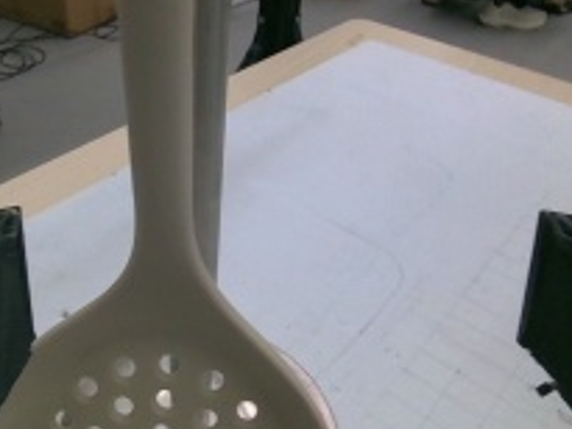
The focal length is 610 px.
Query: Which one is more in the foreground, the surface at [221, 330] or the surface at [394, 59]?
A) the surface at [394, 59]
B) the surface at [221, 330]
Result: B
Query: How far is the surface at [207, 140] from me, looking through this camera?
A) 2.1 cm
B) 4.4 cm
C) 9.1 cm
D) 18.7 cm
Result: D
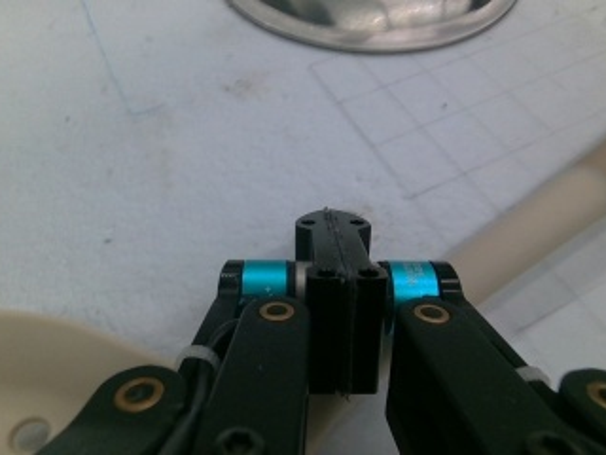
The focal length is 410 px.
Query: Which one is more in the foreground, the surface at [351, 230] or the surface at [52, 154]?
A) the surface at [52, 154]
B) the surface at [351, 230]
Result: B
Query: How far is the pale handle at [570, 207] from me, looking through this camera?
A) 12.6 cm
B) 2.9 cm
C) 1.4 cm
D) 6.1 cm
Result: A
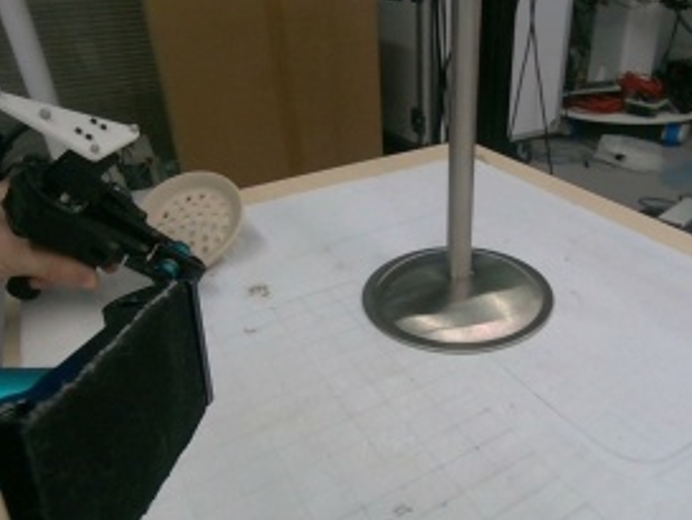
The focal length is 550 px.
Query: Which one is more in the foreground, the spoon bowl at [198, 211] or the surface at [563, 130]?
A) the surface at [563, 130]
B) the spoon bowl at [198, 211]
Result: B
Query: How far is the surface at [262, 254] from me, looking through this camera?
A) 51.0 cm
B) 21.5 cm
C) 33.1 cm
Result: A
